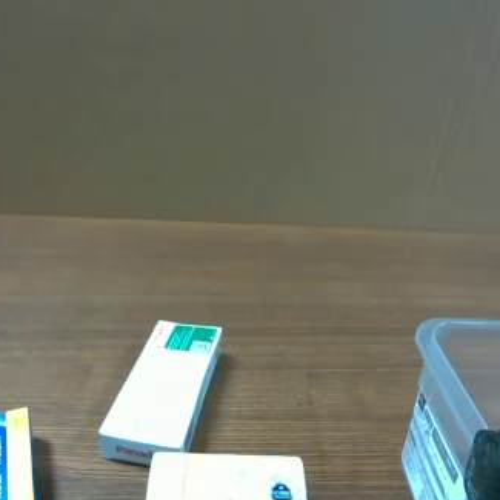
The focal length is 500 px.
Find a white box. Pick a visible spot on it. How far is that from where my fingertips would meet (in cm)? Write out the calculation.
Where the fingertips would meet: pixel (225, 455), depth ~ 9.5 cm
White box: pixel (153, 417), depth ~ 30.1 cm
Forward = object depth - fingertip depth = 30.1 - 9.5 = 20.6 cm
Right of the fingertips ~ -4.6 cm
Down from the fingertips ~ 5.0 cm
Distance = sqrt(forward**2 + right**2 + down**2) = sqrt(20.6**2 + (-4.6)**2 + 5.0**2) = 21.7 cm
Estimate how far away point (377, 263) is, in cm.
55.2
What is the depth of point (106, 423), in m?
0.30
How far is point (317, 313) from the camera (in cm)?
45.7
